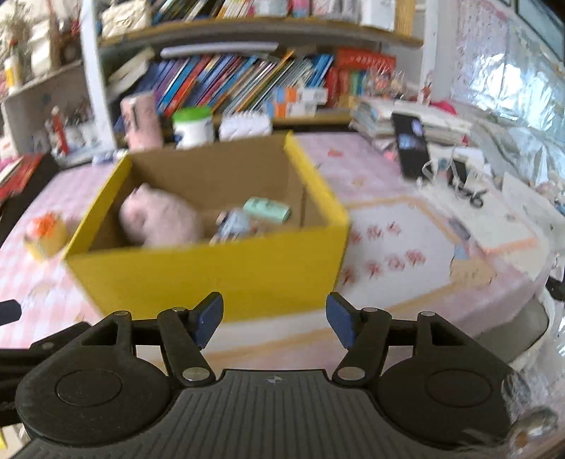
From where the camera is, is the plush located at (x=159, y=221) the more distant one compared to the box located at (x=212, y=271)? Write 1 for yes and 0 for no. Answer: 1
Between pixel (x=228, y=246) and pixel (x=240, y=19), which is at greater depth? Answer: pixel (x=240, y=19)
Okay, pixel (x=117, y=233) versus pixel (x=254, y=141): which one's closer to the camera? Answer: pixel (x=117, y=233)
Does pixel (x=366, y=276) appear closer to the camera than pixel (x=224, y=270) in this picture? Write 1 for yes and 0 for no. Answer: 0
